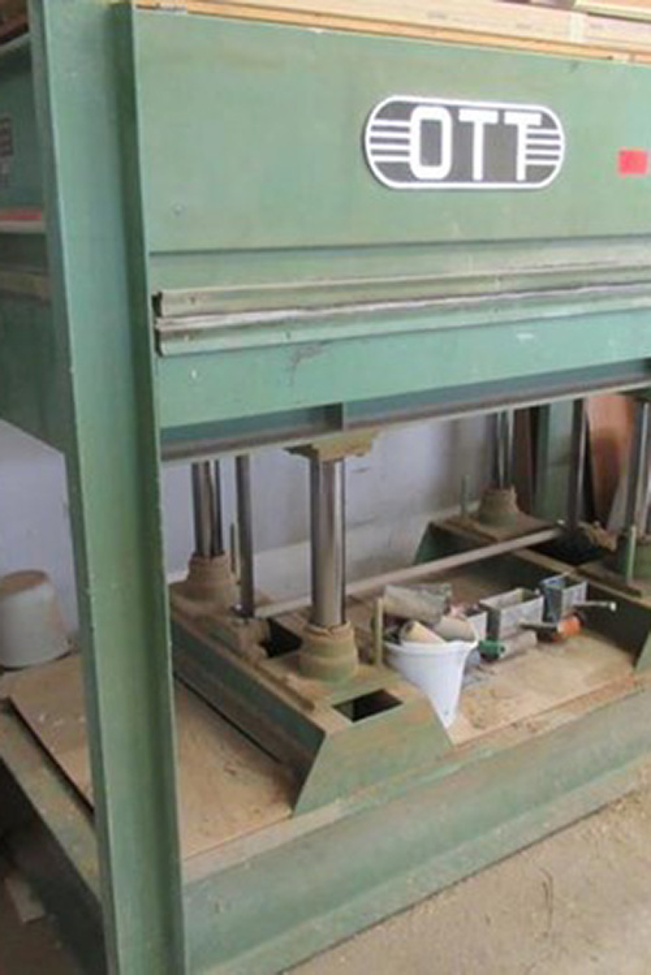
1. Does pixel (x=345, y=27) lie farther from the camera than the metal guide rod at (x=419, y=570)?
Nope.
2. Does the black oval logo badge lie farther from the camera than the white plastic bucket at (x=434, y=672)?
Nope.
3. Does the metal piston rod at (x=327, y=542) lie farther from the camera than pixel (x=555, y=592)?
Nope.
